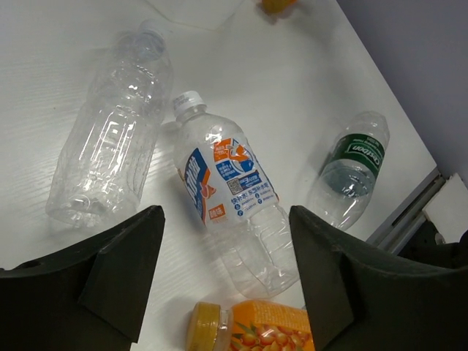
Please check if the bottle at [231, 191]'s width goes beyond 3.8 cm. Answer in JSON.
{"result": true}
Who's closer to the camera, the bottle at [231, 191] or the green label at [360, 148]? Answer in JSON.
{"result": "bottle"}
How far apart, point to point, are the green label at [360, 148] and the bottle at [231, 191]? [cm] Answer in JSON.
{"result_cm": 20}
